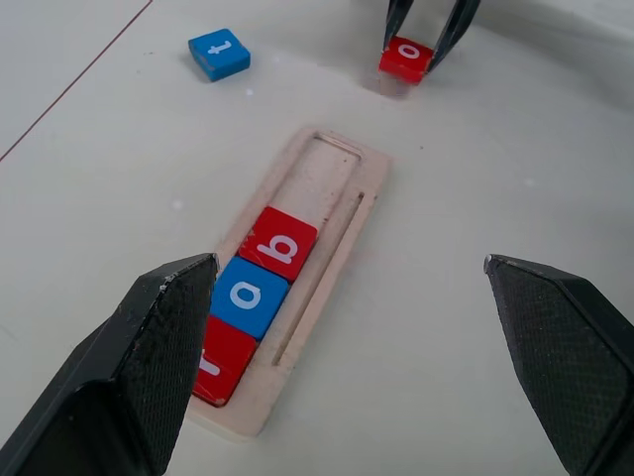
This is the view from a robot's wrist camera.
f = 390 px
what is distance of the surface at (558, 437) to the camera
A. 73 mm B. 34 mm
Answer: A. 73 mm
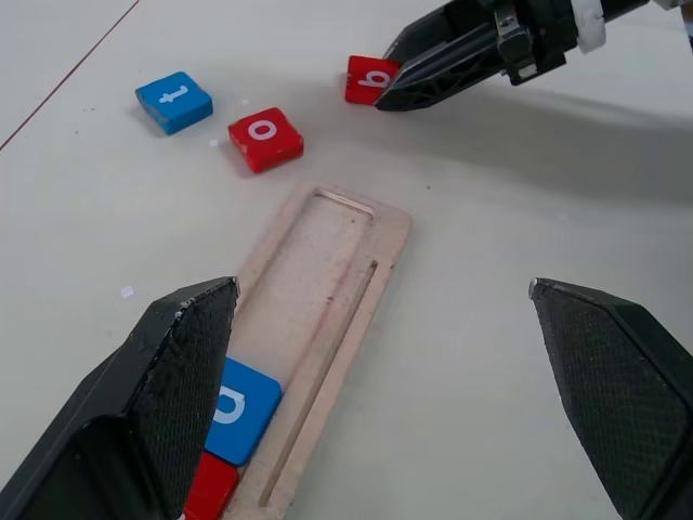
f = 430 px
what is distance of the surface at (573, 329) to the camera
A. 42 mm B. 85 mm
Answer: B. 85 mm
